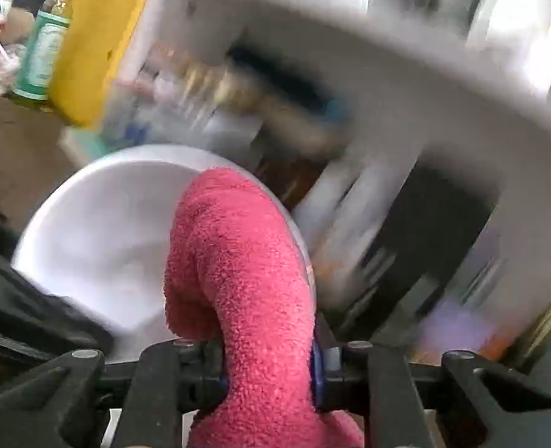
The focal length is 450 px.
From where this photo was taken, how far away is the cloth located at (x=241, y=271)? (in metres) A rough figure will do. About 0.12 m from the camera.
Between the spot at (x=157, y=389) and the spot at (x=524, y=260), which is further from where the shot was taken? The spot at (x=524, y=260) is the more distant one.
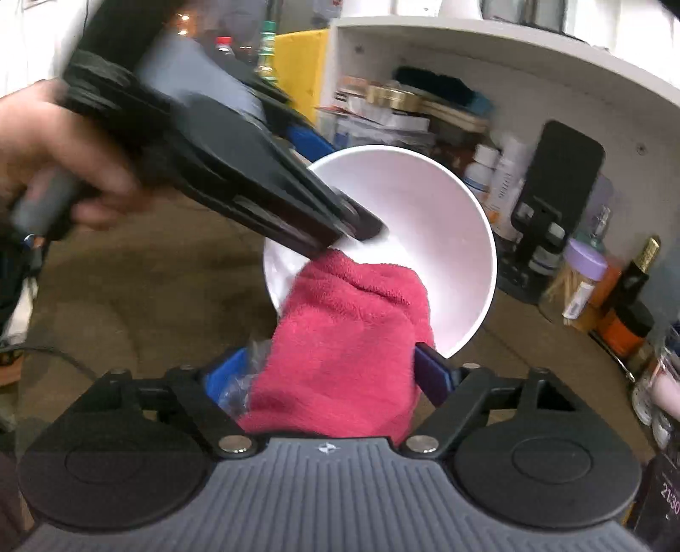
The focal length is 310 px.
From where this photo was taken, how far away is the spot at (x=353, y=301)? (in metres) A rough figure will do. About 0.13 m from the camera.
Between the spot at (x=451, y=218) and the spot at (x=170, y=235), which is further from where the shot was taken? The spot at (x=170, y=235) is the more distant one.
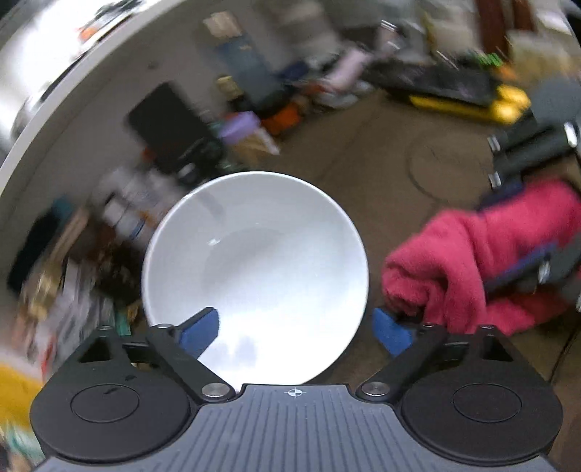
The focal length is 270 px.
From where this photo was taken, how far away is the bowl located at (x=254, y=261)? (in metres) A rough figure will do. About 0.17 m from the camera.
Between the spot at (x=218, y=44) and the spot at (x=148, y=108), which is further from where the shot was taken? The spot at (x=218, y=44) is the more distant one.
